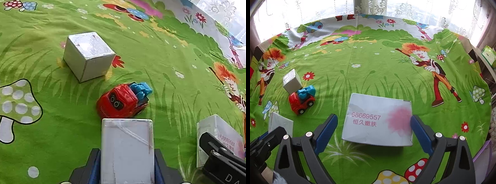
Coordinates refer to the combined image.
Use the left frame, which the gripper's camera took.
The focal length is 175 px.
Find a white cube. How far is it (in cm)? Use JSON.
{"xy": [88, 55], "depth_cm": 16.7}
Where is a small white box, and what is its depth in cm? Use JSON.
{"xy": [127, 152], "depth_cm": 10.6}
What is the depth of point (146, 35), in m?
0.316
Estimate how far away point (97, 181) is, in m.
0.095
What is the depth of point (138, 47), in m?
0.280
